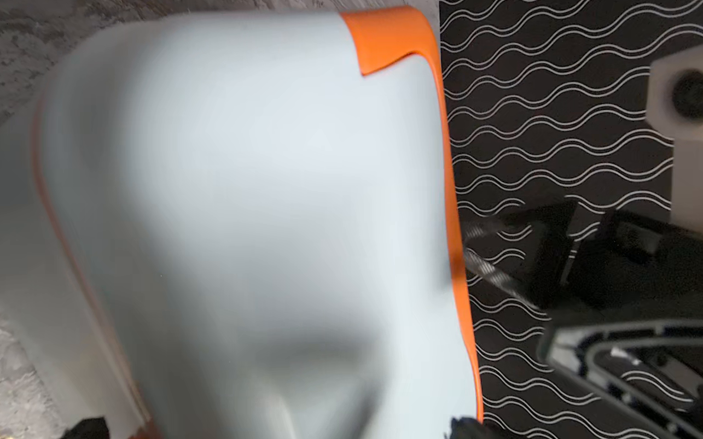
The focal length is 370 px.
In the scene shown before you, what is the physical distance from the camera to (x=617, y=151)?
63.0cm

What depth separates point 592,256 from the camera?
250 mm

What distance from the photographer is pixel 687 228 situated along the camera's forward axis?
21.0cm

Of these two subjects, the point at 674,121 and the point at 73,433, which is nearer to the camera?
the point at 73,433

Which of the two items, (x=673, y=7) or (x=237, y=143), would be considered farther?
(x=673, y=7)

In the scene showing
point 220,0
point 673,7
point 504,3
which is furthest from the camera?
point 504,3

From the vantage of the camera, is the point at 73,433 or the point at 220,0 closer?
the point at 73,433

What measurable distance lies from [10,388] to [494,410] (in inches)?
29.91

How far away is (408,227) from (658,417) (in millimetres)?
131

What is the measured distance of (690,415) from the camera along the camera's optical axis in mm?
161

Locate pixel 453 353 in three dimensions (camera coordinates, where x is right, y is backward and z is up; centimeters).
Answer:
(4.3, -17.2, -5.6)

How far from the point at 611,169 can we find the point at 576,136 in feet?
0.213

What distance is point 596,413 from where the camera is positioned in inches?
25.68

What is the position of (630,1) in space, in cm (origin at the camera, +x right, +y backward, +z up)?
(38.8, -62.6, 29.0)

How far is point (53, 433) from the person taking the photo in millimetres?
150

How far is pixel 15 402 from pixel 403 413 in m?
0.169

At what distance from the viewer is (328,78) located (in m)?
0.088

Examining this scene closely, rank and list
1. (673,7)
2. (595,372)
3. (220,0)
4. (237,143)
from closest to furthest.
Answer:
(237,143) → (595,372) → (220,0) → (673,7)

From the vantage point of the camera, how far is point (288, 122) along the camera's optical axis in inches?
3.00

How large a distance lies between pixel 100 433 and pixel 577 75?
0.747m

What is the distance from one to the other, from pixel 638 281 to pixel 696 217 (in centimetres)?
3.8

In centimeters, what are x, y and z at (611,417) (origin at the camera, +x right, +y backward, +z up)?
(38.8, -64.2, -28.8)

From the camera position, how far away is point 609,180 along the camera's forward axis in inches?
24.94
